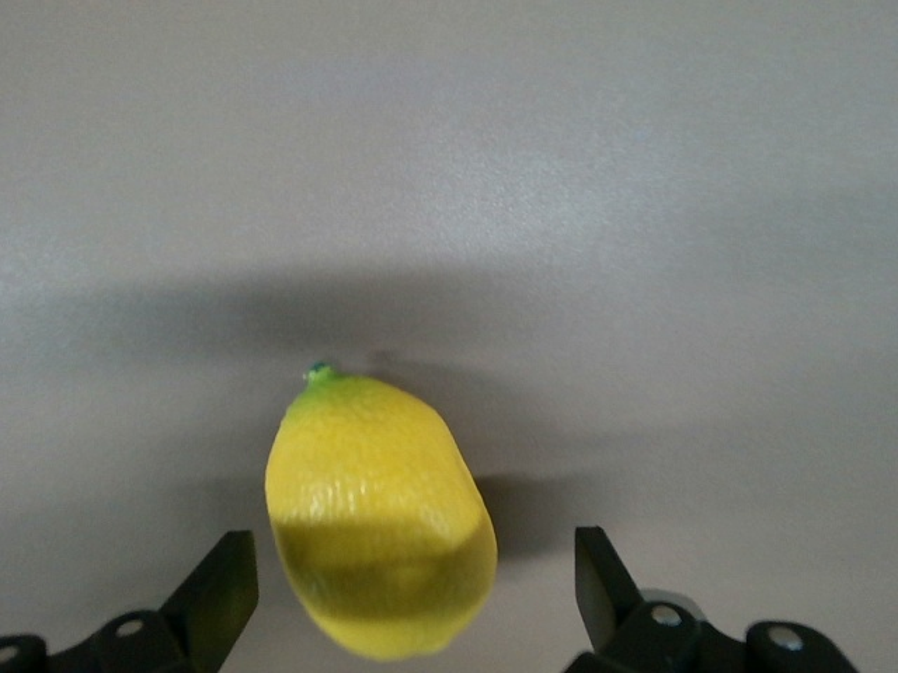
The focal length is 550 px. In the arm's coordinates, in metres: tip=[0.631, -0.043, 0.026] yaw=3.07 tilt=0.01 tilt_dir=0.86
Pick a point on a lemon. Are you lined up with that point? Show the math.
Lemon: at (380, 513)
Going straight down, the gripper lands at: (416, 536)
Offset right in the image ~ -0.009 m
Offset up in the image ~ 0.014 m
Image right, in the arm's axes = (cos(yaw), sin(yaw)) = (cos(3.07), sin(3.07)) = (-0.997, 0.072)
Image up, in the arm's axes = (-sin(yaw), cos(yaw)) = (-0.072, -0.997)
Move = offset right * image right + offset up * image up = -0.009 * (-0.997, 0.072) + 0.014 * (-0.072, -0.997) = (0.008, -0.015) m
Goal = tip + move = (0.631, -0.043) + (0.008, -0.015) = (0.639, -0.058) m
Length of the move = sqrt(0.008**2 + (-0.015)**2) = 0.017 m
Lined up (within 0.02 m)? 0.017 < 0.02, so yes
